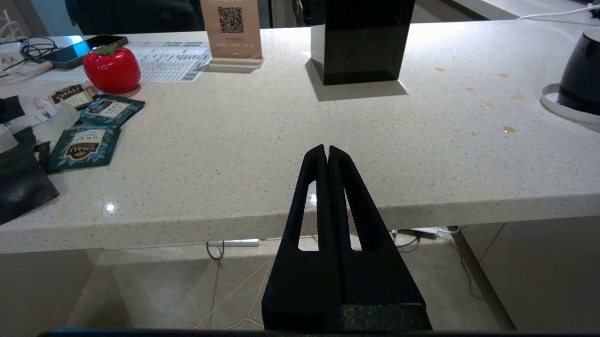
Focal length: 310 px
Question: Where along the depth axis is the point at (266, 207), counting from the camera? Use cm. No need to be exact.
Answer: ~31cm

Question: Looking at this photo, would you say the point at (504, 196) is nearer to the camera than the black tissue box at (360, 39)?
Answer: yes

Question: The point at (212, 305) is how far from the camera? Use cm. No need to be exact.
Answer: ~113cm

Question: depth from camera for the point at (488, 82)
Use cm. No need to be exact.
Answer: ~52cm

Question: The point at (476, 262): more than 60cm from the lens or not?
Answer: yes

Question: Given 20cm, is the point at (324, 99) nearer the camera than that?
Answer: no

